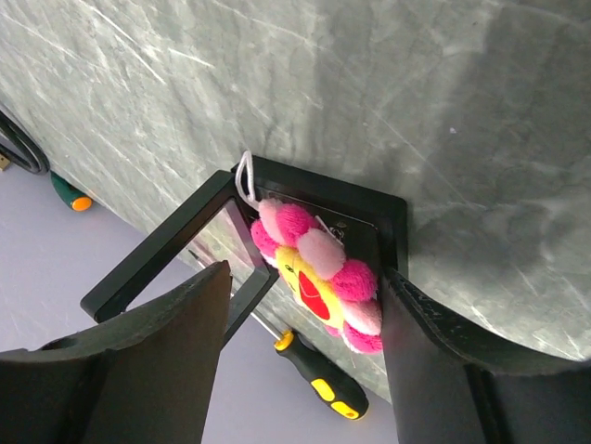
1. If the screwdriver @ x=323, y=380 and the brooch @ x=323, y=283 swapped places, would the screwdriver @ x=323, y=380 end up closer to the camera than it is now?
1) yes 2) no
1)
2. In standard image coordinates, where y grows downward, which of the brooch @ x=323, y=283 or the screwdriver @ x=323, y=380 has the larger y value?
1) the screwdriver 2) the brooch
1)
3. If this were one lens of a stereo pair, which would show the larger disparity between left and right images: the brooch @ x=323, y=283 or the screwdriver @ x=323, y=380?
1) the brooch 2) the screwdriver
1)
